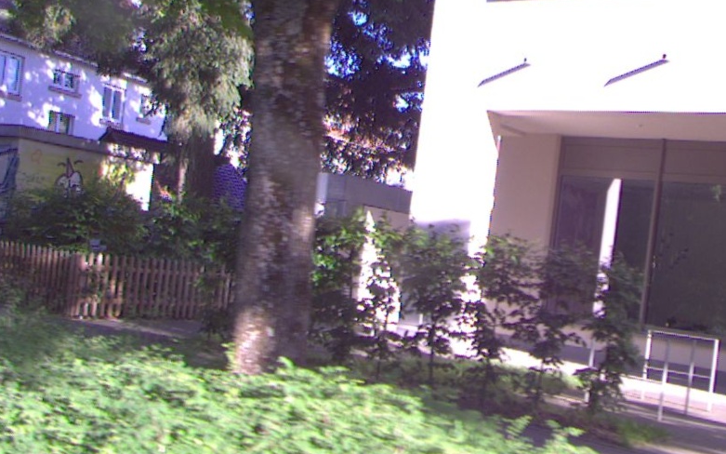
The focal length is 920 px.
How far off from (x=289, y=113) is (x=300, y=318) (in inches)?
40.2

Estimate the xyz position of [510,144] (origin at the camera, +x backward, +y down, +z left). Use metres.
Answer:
(-15.99, -1.39, -2.62)

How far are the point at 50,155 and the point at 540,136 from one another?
9.84 metres

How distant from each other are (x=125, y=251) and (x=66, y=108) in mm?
23249

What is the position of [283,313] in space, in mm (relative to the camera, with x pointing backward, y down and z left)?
(-4778, 426, 389)

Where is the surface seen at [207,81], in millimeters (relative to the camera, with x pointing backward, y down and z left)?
(-21169, -3055, 3300)

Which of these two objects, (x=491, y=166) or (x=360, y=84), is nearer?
(x=491, y=166)

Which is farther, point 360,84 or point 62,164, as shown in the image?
point 360,84

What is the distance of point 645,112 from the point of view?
39.2ft

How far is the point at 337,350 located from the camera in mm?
9692

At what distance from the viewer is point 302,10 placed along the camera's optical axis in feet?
16.1

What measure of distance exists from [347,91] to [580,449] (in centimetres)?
1572

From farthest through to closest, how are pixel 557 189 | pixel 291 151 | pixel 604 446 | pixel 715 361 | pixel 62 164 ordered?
pixel 62 164
pixel 557 189
pixel 715 361
pixel 604 446
pixel 291 151

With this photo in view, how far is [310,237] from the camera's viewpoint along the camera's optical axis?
193 inches

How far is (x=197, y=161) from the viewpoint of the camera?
21.2m

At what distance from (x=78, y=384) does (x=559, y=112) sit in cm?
926

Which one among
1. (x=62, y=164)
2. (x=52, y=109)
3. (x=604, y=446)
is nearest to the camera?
(x=604, y=446)

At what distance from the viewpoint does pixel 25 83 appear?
33.6 m

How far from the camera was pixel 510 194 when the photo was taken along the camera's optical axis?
15.9 meters

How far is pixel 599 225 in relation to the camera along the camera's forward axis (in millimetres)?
17131

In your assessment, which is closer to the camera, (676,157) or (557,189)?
(676,157)

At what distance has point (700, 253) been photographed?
660 inches

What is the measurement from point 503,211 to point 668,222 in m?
3.75
